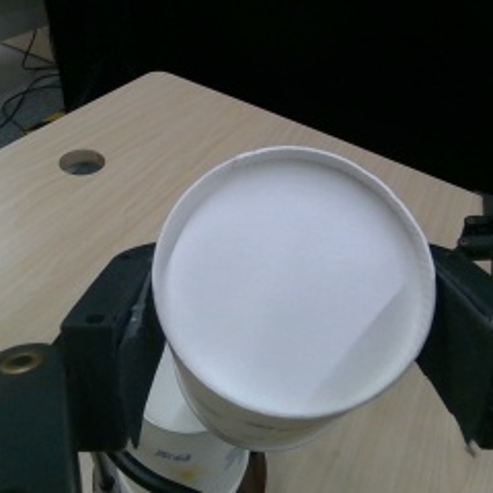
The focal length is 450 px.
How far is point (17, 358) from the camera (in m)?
0.068
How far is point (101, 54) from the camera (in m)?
1.233
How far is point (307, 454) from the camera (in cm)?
30.3
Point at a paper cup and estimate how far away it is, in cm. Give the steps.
Pixel: (294, 284)
Edges: (210, 171), (359, 403)
Apparent size = √((359 - 210)² + (403 - 171)²) = 276 px
True size ≈ 4.9 cm
Distance = focal length · true size / apparent size = 450 · 4.9 / 276 = 8.0 cm
